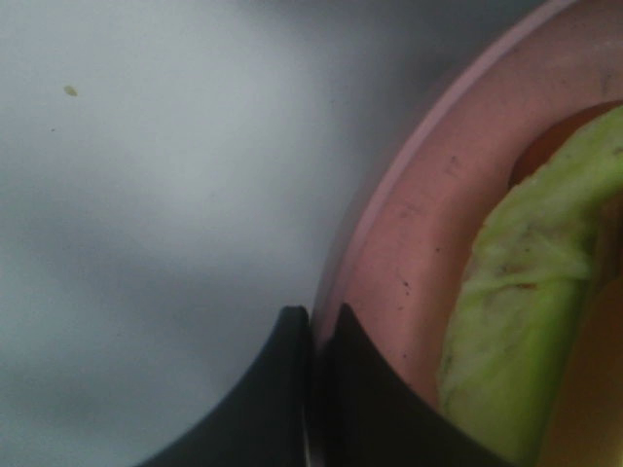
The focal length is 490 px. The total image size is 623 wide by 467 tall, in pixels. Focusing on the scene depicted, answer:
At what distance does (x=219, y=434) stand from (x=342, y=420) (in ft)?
0.062

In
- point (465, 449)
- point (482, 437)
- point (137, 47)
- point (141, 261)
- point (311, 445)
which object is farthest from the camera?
point (141, 261)

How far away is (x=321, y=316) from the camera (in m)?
0.108

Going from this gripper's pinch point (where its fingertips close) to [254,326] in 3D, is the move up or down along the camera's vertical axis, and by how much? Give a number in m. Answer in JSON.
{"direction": "down", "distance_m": 0.022}

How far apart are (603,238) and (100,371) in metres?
0.197

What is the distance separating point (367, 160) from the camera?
22.9 cm

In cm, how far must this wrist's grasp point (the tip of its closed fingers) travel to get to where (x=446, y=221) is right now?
4.6

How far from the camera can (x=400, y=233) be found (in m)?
0.122

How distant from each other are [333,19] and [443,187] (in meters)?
0.115

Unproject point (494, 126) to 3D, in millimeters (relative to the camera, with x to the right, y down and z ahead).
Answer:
(45, -22, 121)

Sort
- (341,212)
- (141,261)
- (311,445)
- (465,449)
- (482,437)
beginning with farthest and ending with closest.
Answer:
(341,212), (141,261), (482,437), (311,445), (465,449)

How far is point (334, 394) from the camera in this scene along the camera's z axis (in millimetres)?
87

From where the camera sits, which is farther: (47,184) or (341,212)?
(341,212)

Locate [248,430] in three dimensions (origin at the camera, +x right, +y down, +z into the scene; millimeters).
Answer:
(-9, 30, 68)

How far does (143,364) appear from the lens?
0.718 ft

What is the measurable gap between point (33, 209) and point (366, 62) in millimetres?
148

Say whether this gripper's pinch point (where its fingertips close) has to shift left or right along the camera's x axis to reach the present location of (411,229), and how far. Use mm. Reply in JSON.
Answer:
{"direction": "right", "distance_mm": 25}

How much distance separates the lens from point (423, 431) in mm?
68

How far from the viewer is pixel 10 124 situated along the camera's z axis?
0.176m

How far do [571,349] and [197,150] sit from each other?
5.90 inches

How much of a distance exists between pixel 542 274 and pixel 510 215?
0.016 meters

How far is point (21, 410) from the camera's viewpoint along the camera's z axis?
0.206 meters

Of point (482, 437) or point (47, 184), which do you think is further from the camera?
point (47, 184)

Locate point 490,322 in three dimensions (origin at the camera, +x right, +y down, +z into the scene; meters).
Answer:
(0.046, 0.027, 0.125)

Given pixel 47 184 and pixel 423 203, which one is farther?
pixel 47 184

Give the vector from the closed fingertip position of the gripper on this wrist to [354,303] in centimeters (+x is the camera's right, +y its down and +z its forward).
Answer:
(1.1, -0.9, 0.2)

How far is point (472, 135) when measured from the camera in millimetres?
120
